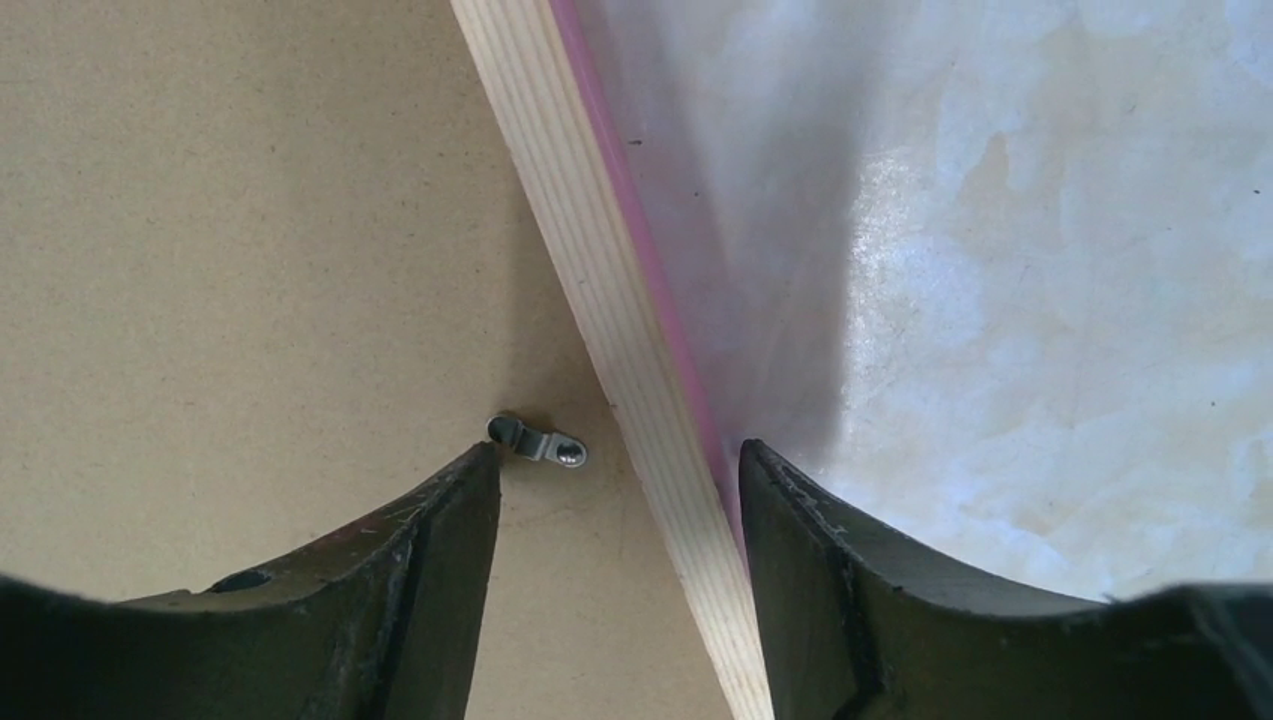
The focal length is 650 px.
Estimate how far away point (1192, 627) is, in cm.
3.4
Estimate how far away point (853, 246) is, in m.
0.130
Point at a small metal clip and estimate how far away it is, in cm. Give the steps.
Location: (541, 446)
Opposite edges: (488, 426), (584, 460)
Apparent span = √((584 - 488)² + (460 - 426)²) = 102 px
True span ≈ 2.4 cm
Distance from the camera = focal length × true span / apparent span = 650 × 2.4 / 102 = 15.3 cm
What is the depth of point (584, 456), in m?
0.152
